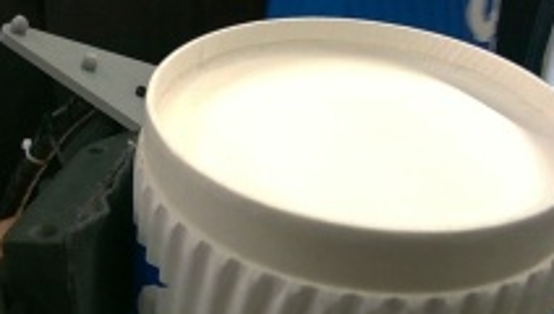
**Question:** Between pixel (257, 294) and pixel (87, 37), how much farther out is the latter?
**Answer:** 1212 millimeters.

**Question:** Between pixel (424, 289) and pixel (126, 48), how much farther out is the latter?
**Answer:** 1265 millimeters.

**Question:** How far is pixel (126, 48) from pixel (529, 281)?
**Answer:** 1344 millimeters.

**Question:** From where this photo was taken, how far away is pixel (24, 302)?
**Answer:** 67 millimeters.

